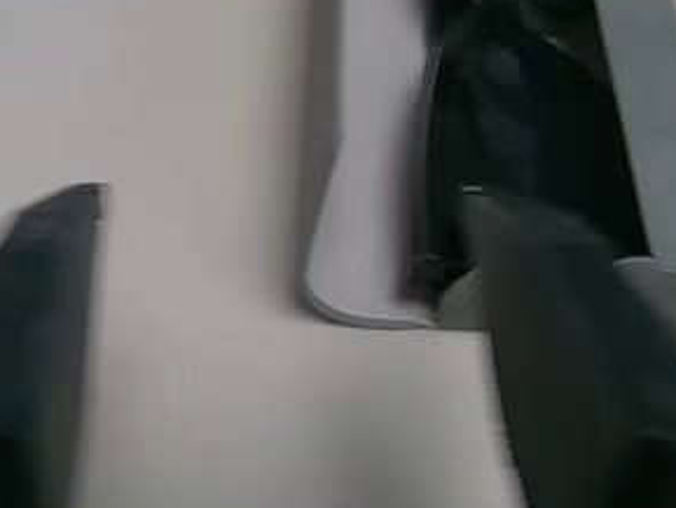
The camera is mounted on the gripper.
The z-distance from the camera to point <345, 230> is 8 in.
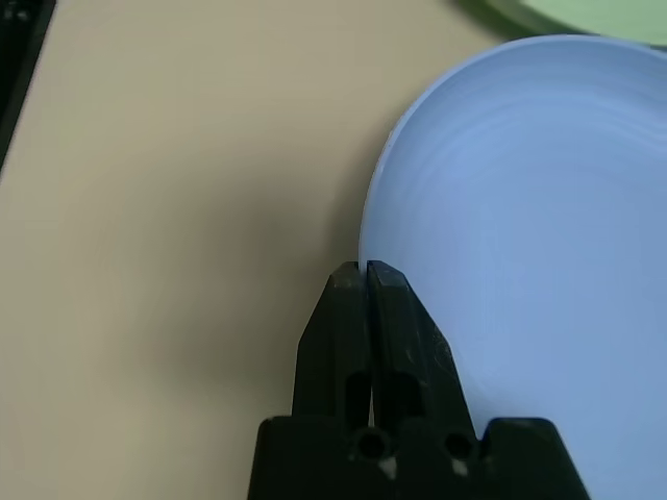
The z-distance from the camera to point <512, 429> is 3 in.
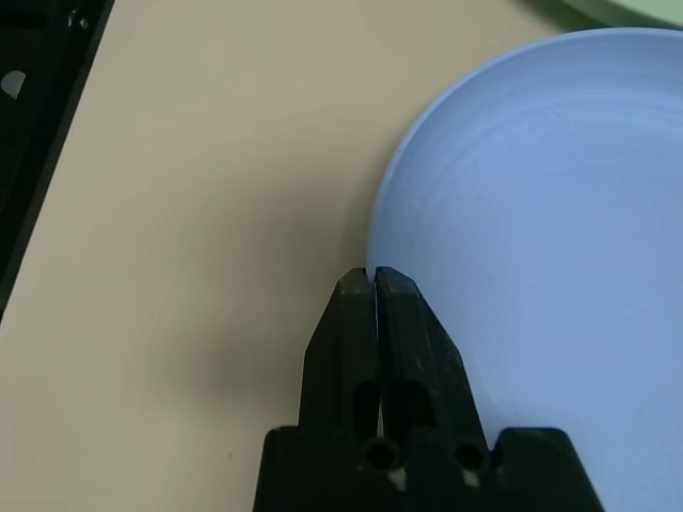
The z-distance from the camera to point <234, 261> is 6 in.
